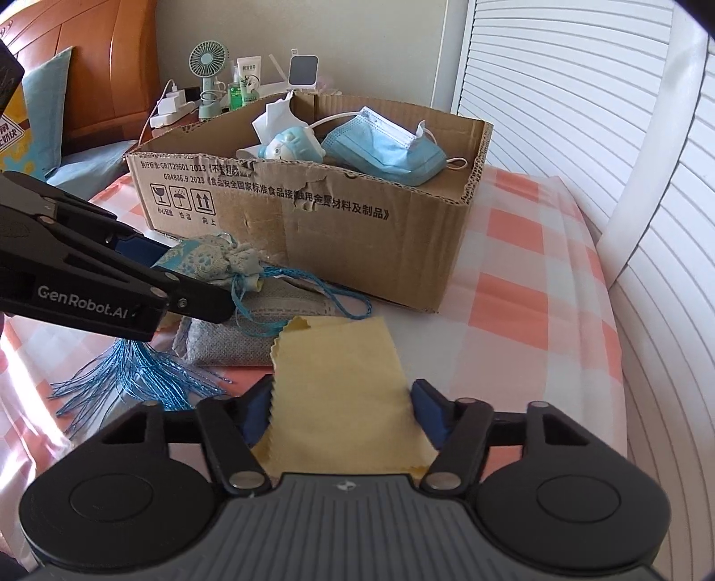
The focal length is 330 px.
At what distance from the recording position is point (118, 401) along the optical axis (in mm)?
149

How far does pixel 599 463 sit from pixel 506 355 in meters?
0.138

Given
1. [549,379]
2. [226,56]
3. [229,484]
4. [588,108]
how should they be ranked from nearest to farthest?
[229,484], [549,379], [588,108], [226,56]

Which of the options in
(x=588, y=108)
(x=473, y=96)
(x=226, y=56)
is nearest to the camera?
(x=588, y=108)

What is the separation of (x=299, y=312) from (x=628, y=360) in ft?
1.062

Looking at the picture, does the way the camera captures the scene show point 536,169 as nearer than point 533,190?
No

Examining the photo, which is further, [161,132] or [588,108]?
[161,132]

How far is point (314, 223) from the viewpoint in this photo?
0.600ft

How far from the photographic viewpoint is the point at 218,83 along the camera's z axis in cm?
66.3

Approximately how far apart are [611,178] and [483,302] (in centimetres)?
29.7

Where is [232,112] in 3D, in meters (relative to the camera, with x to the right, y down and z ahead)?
(-0.120, -0.205, 0.295)

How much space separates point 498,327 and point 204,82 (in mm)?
868

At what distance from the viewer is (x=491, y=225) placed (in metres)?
0.281

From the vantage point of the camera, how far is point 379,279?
0.192 metres

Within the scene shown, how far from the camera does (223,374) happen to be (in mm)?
169

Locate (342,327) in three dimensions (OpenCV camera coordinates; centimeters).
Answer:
(-0.2, 1.0, 15.3)

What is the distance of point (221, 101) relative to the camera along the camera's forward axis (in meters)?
0.719

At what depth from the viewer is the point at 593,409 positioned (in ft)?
0.503

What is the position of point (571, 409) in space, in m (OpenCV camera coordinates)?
(0.130, 0.060, 0.154)

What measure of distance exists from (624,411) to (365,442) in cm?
17.9

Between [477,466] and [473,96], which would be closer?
[477,466]

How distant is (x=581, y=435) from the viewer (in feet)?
0.206

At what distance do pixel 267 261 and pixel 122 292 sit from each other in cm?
13.2
